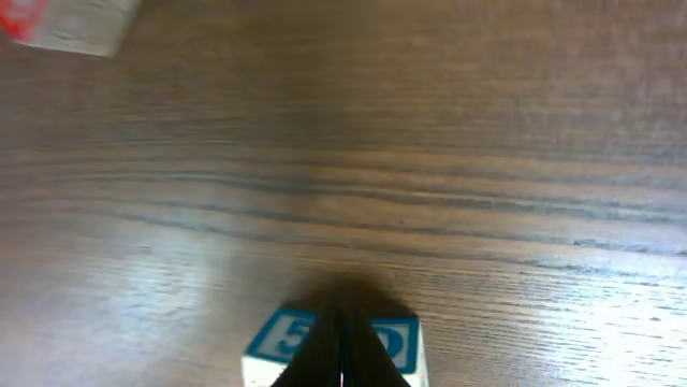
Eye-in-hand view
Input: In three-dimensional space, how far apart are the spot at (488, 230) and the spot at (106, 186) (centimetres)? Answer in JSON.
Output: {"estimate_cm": 16.3}
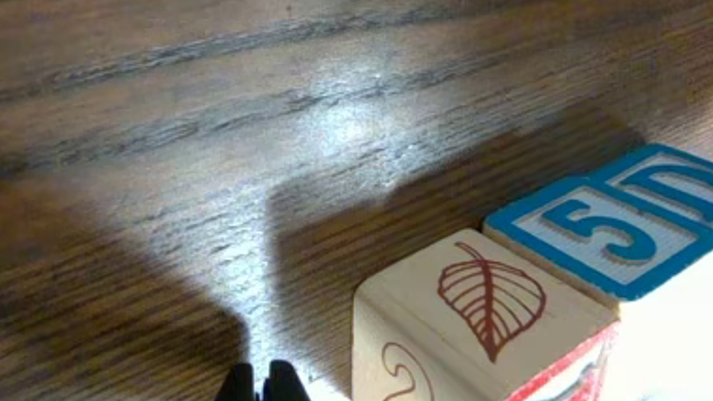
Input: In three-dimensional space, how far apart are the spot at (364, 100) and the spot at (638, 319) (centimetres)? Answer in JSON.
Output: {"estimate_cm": 5.7}
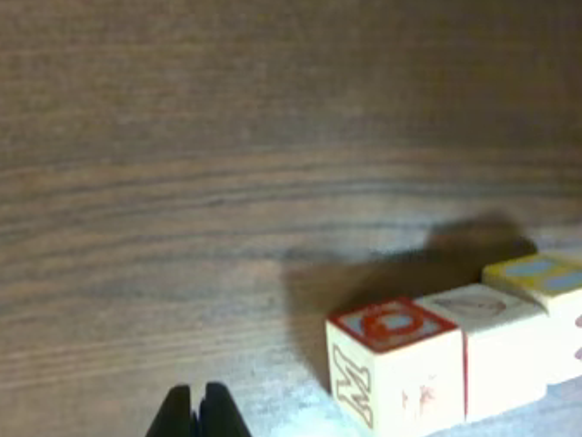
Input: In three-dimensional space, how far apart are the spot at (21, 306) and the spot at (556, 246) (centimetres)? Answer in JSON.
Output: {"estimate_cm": 19.1}
